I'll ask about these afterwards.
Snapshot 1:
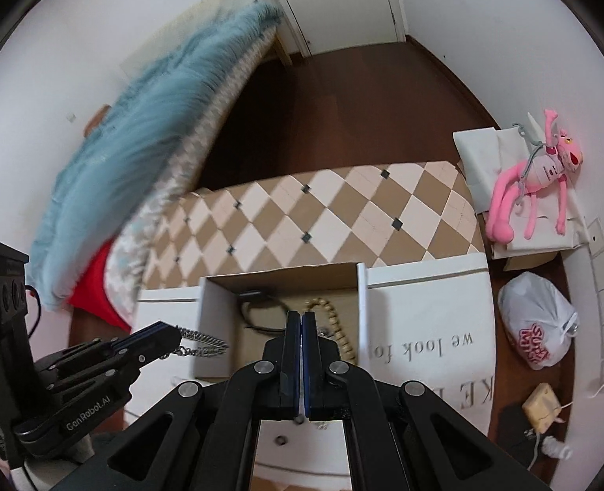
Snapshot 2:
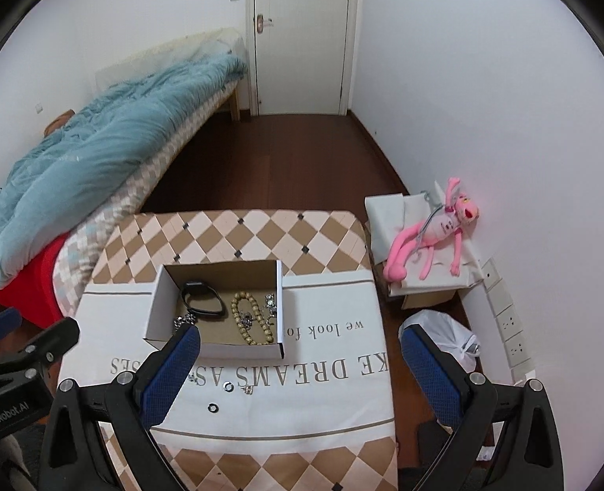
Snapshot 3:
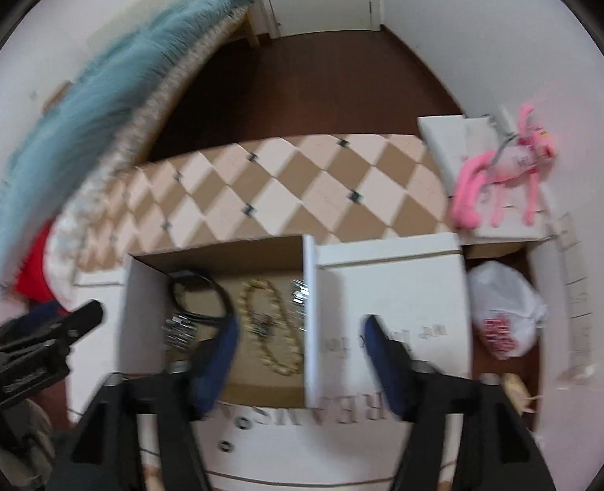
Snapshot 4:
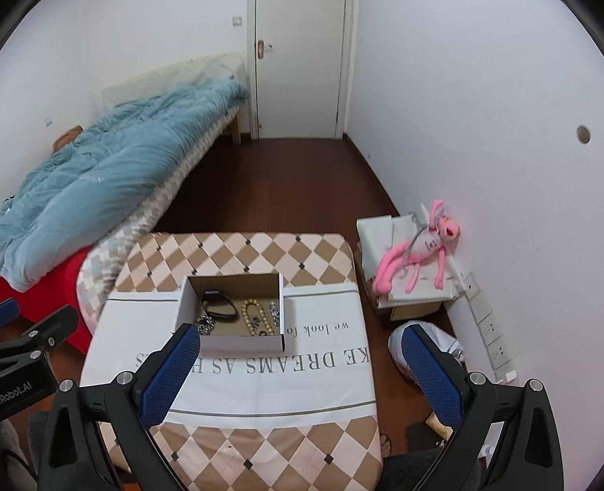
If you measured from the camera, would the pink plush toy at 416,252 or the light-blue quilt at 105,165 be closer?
the light-blue quilt
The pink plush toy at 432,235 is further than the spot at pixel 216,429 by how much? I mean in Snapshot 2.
roughly 519 millimeters
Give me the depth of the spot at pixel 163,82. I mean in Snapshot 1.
roughly 555 millimeters
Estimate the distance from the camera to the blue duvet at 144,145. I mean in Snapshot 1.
roughly 459 millimeters
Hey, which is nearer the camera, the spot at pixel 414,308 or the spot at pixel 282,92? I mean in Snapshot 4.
the spot at pixel 414,308
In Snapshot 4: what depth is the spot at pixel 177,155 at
roughly 823 millimeters
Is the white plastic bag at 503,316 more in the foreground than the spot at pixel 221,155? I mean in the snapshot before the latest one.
nope
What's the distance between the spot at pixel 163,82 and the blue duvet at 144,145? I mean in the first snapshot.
roughly 307 millimeters
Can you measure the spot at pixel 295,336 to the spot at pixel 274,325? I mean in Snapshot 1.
roughly 195 millimeters
